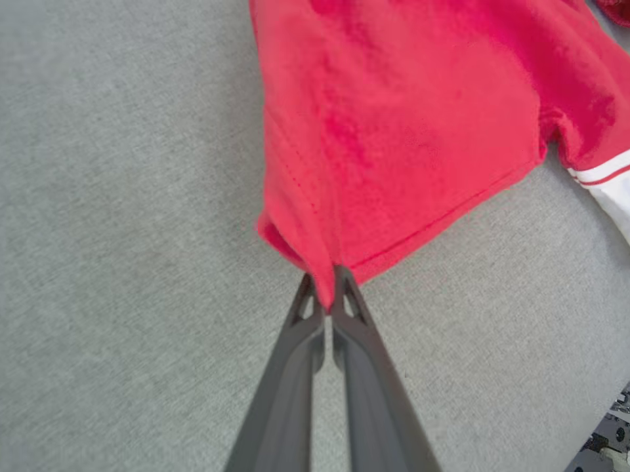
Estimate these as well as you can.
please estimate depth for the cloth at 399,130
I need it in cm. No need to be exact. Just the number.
18
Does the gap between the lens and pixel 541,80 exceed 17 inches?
no
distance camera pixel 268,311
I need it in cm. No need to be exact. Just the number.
16
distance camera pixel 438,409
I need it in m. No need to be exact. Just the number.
0.18
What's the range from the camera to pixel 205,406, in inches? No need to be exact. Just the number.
6
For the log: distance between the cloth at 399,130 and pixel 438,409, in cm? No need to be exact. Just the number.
16
